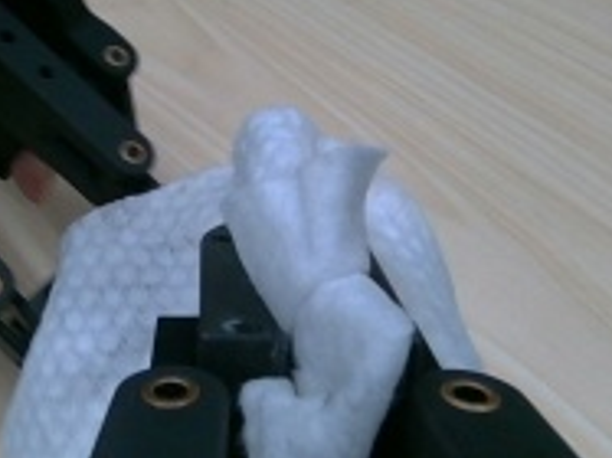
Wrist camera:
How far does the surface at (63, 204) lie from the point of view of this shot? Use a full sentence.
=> In this image, the depth of the surface at (63, 204) is roughly 21.6 cm.
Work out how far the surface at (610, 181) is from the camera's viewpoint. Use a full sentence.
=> The camera sees the surface at (610, 181) at a depth of 24.3 cm.
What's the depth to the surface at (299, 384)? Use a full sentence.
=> Relative to the camera, the surface at (299, 384) sits at a depth of 7.7 cm.
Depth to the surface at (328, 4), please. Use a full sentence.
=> In this image, the depth of the surface at (328, 4) is roughly 30.3 cm.
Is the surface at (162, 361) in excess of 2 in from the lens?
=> yes
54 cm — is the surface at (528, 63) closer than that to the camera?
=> yes
